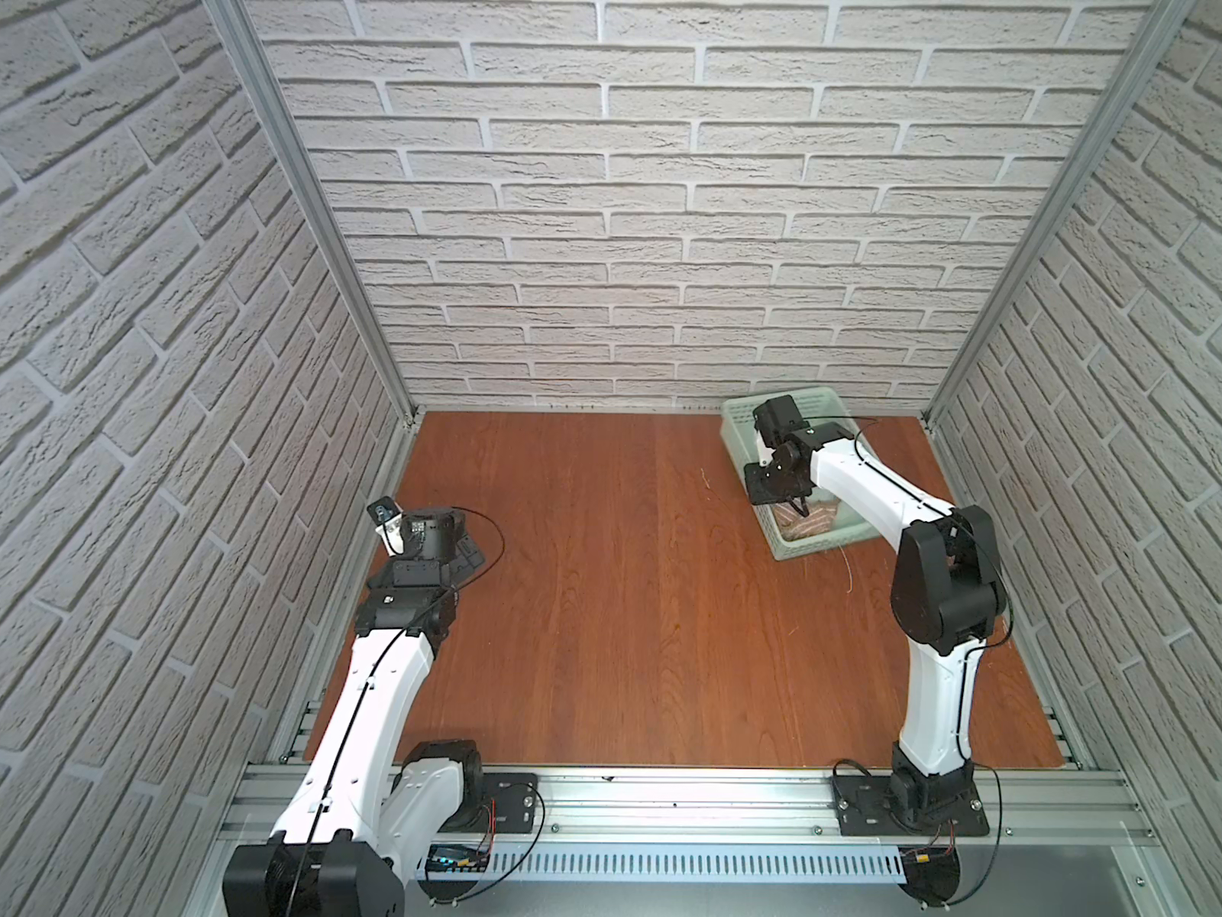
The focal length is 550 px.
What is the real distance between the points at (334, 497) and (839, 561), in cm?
91.6
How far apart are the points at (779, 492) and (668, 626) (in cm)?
28.9
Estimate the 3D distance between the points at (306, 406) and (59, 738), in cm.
51.6
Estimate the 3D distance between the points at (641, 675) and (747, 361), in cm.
65.8
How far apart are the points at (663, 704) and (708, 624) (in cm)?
15.1
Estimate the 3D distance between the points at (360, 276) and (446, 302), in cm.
15.3
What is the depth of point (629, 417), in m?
1.211
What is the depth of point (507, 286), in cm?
103.6
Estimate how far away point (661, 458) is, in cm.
115.0
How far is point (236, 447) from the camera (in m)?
0.741
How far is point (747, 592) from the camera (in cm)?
96.6
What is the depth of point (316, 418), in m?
0.931
